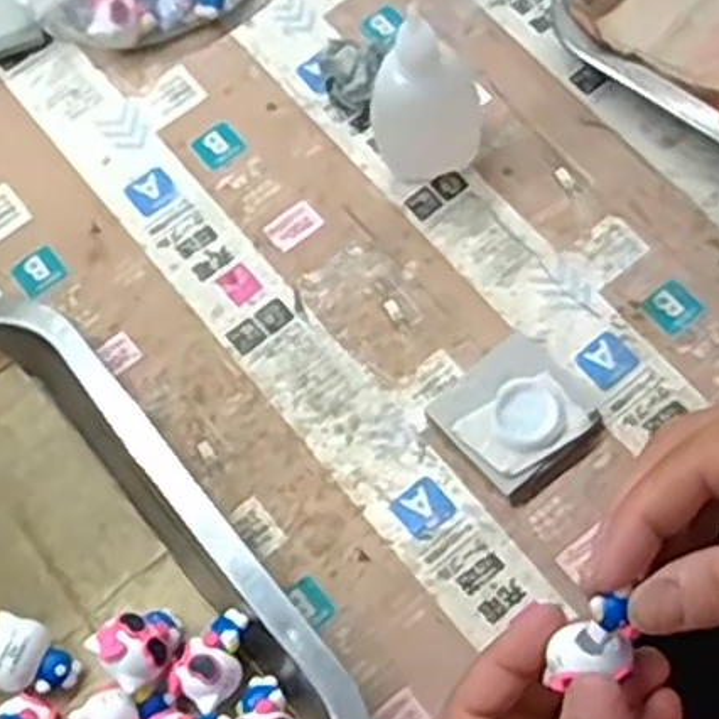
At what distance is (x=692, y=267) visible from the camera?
43.1cm

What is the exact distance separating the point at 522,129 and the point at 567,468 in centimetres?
15.7

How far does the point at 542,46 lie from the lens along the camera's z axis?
48.2 centimetres

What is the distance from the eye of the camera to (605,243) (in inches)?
17.37

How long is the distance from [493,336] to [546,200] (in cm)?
7.0

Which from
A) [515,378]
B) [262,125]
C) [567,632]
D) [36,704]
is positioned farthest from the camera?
[262,125]

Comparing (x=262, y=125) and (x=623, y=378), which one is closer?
(x=623, y=378)

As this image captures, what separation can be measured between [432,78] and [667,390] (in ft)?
0.499

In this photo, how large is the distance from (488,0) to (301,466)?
9.38 inches

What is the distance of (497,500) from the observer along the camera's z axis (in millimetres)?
402

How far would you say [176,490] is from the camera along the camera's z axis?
40.0 cm

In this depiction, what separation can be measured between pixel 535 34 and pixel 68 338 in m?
0.246

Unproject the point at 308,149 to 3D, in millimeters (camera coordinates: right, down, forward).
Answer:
(-22, -93, 477)

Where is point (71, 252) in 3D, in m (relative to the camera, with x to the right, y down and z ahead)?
(-0.123, -0.046, 0.471)

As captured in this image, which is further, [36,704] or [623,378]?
[623,378]

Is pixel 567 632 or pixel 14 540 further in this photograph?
pixel 14 540

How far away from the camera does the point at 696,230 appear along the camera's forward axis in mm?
438

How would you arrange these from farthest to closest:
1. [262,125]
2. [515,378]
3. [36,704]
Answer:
[262,125] > [515,378] > [36,704]

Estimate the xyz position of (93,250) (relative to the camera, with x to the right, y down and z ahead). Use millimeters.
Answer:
(-113, -46, 469)

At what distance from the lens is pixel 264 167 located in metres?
0.477

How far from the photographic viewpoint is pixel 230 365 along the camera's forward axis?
0.441 m

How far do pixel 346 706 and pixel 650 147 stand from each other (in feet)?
0.875

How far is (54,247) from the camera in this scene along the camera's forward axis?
473mm
